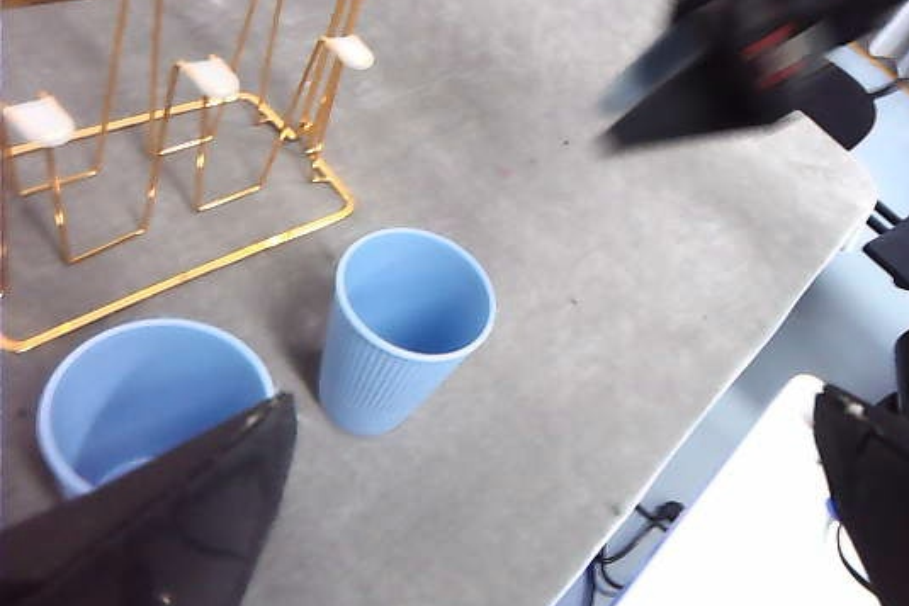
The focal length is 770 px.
how far is the hand from the light blue cup at column 413, row 299 at the finger tips
A rough figure will do. Use a full sentence. -> The distance from the fingertips to the light blue cup at column 413, row 299 is 32 centimeters.
